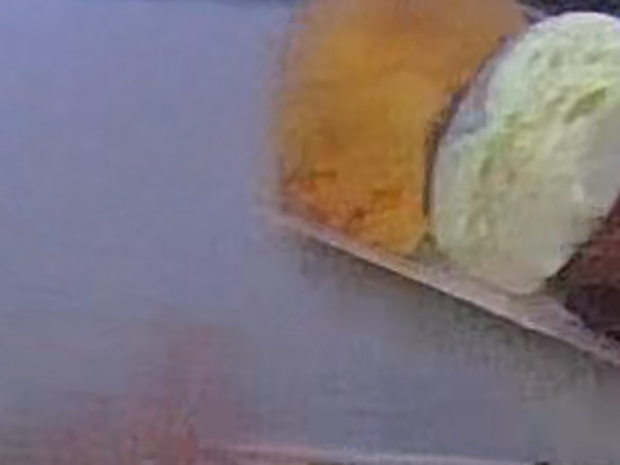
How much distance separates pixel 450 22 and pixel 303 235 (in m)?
0.079

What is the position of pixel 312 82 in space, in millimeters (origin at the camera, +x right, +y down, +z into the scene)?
(1, -43, 407)

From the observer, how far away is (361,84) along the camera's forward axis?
0.407m

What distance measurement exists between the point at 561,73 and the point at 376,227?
7.4 centimetres

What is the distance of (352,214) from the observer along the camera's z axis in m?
0.425

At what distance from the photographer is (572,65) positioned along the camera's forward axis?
1.311ft

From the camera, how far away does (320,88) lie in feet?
1.336

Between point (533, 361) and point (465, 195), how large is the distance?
6.9 cm

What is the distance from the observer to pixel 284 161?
41.8 cm

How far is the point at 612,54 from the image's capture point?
40.4cm

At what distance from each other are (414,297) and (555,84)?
0.275ft

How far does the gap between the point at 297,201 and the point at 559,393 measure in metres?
0.104

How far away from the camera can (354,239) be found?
429 millimetres

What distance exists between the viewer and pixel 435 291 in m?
0.437

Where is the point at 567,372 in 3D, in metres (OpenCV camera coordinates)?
(0.082, 0.044, 0.438)

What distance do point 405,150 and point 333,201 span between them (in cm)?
2.7

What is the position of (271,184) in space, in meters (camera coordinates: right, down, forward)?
(-0.011, -0.014, 0.422)

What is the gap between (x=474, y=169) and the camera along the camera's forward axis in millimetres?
391
